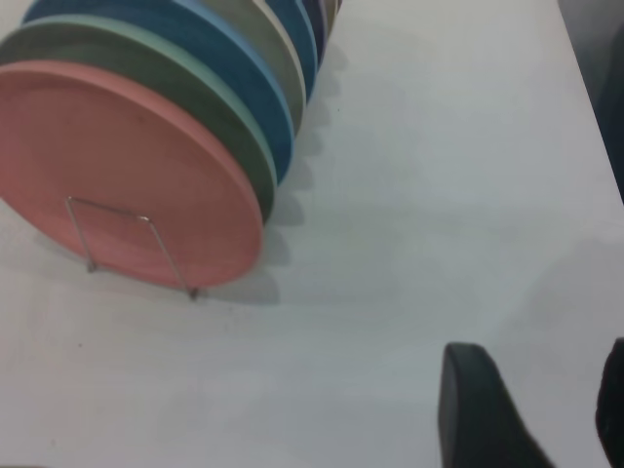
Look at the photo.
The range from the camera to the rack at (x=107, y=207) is 40.6cm.
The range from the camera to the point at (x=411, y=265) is 48.0cm.
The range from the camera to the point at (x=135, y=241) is 43.6cm.
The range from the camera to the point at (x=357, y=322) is 45.4cm.
